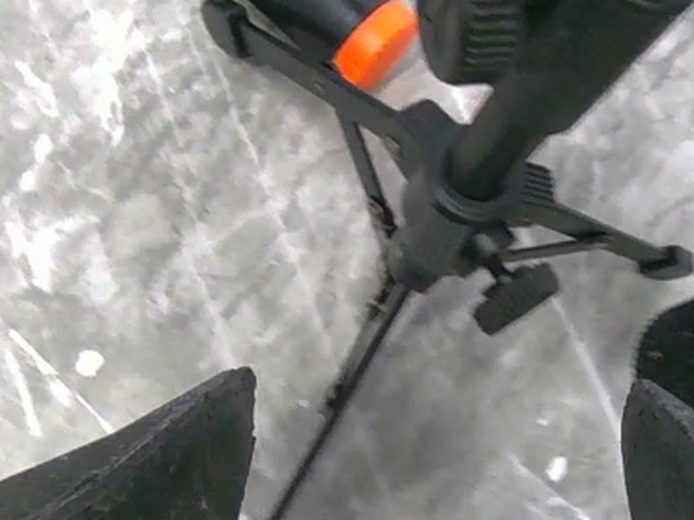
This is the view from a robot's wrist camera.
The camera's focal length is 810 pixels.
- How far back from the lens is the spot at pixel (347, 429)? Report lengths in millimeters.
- 242 mm
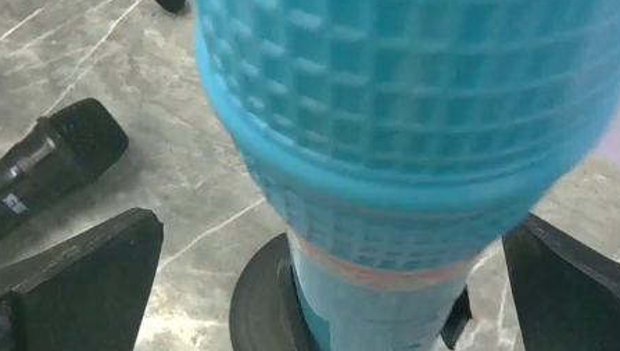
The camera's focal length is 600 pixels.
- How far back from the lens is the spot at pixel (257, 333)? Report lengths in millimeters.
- 337 mm
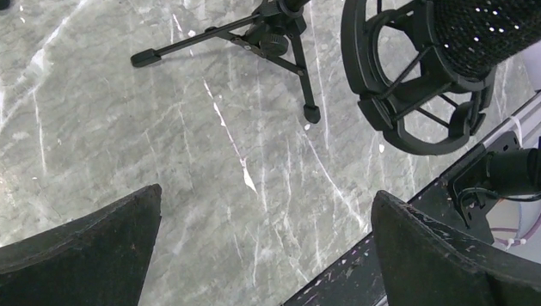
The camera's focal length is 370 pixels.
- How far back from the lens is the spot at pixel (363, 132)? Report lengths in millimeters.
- 420 mm
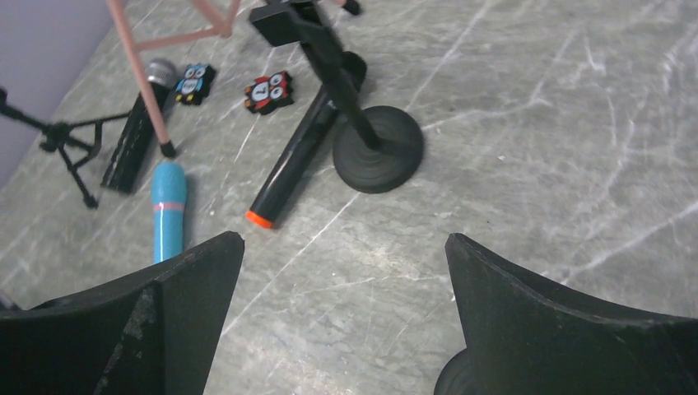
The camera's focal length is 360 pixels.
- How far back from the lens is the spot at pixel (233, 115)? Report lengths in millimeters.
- 535 mm
